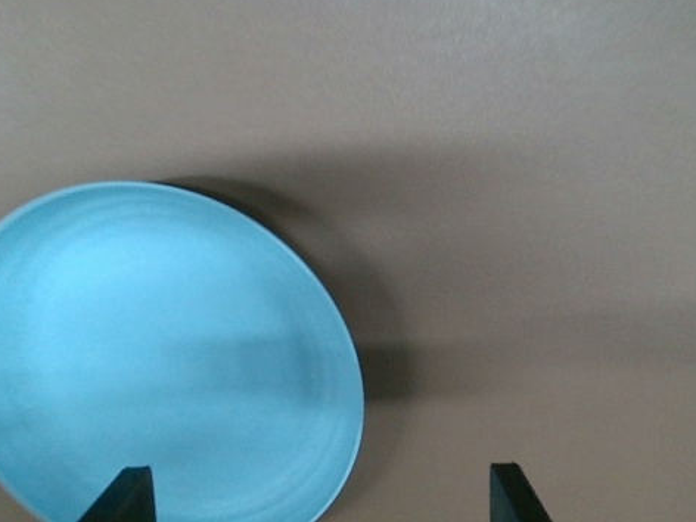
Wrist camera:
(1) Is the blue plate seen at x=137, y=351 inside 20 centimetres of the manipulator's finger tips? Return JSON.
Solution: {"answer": true}
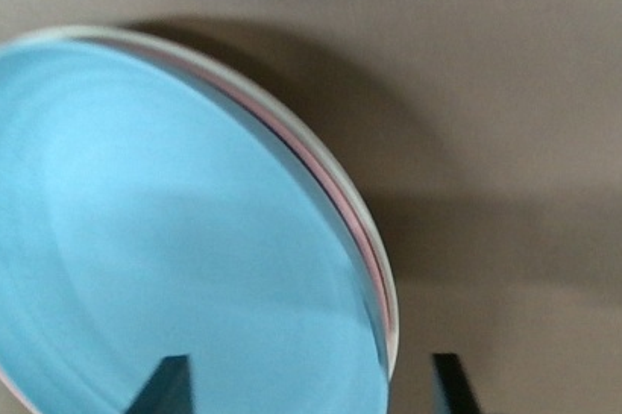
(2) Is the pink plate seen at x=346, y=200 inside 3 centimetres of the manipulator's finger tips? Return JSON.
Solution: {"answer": false}
